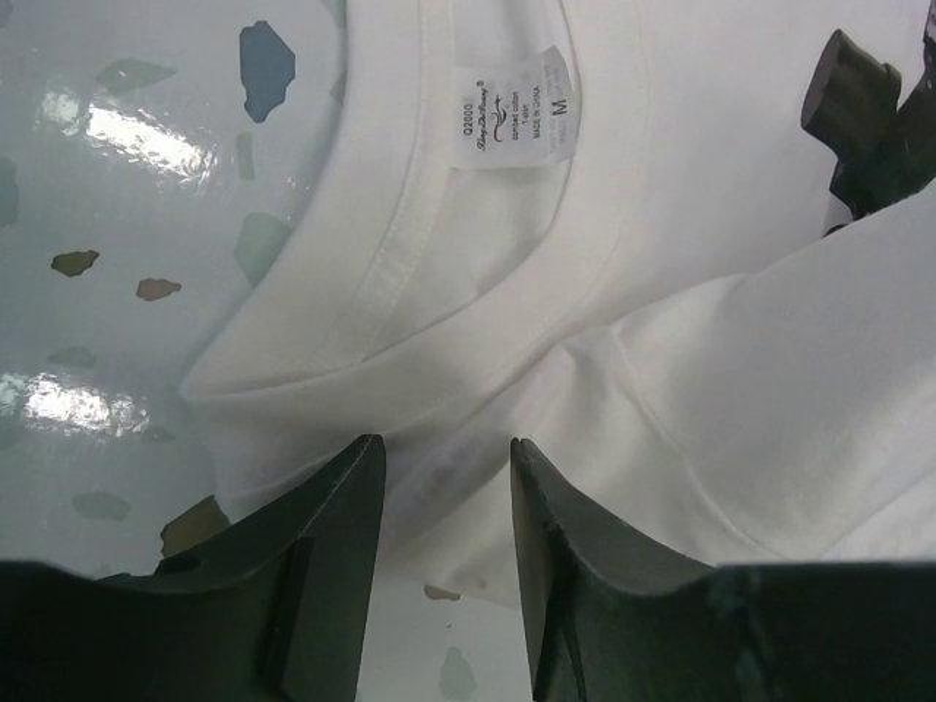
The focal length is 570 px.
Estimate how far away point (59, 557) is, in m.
0.130
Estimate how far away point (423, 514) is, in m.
0.155
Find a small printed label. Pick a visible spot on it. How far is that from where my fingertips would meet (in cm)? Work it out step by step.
Where the fingertips would meet: pixel (445, 449), depth ≈ 14.8 cm
Small printed label: pixel (518, 110), depth ≈ 15.1 cm
Forward = object depth − fingertip depth = 15.1 − 14.8 = 0.3 cm
Right of the fingertips ≈ 1.9 cm
Down from the fingertips ≈ -8.9 cm
Distance = √(forward² + right² + down²) = √(0.3² + 1.9² + (-8.9)²) = 9.1 cm
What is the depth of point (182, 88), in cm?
12.6
